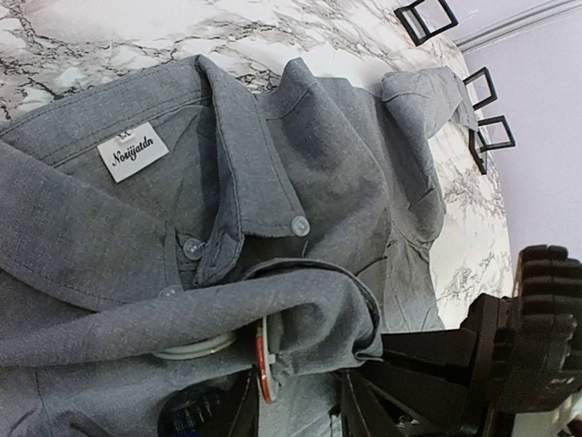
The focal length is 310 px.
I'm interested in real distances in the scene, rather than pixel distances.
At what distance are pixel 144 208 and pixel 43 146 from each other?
0.202 ft

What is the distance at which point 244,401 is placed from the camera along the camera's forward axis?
7.6 cm

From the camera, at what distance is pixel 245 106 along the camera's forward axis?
17.4 cm

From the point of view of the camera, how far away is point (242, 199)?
14.9 centimetres

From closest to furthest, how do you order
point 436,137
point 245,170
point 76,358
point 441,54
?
point 76,358 < point 245,170 < point 436,137 < point 441,54

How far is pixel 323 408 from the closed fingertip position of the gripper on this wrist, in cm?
10.3

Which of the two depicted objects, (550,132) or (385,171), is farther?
(550,132)

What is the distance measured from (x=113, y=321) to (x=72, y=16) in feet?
0.586

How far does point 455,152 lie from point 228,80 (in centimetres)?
37.9

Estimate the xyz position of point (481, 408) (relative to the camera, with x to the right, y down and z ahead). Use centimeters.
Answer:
(7.6, 7.6, 9.5)

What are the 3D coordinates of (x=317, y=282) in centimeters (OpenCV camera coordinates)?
(0.8, 2.2, 11.2)

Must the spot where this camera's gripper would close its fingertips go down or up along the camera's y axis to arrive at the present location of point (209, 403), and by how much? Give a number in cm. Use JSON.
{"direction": "down", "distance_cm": 3.2}

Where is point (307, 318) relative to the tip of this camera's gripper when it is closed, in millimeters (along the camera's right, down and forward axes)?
(3, -19, 16)

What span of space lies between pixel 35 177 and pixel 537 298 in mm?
174

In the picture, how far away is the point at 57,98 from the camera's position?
11.9cm

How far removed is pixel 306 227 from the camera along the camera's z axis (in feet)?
0.573

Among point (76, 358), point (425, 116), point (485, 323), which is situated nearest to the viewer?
point (76, 358)

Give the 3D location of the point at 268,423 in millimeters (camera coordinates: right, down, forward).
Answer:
(-16, 113, 150)

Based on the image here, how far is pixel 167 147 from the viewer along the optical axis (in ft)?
0.495

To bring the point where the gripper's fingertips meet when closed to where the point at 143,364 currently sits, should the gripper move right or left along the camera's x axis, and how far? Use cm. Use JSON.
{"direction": "left", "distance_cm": 7.0}

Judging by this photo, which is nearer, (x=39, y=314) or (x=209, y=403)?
(x=39, y=314)

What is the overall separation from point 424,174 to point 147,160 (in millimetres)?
241

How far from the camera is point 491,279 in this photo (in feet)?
1.520

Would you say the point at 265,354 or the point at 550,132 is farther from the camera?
the point at 550,132

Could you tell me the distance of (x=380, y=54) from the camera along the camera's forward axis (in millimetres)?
326

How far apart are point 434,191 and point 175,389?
27.1 cm

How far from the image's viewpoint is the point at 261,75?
0.680 ft
